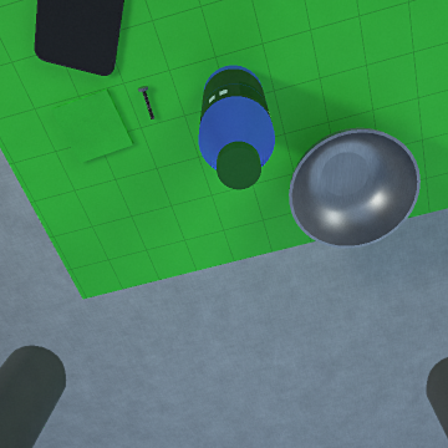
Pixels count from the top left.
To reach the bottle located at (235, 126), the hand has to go left.
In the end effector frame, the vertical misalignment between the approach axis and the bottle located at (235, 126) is 0.8 inches up.
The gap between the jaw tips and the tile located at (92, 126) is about 16.9 inches.
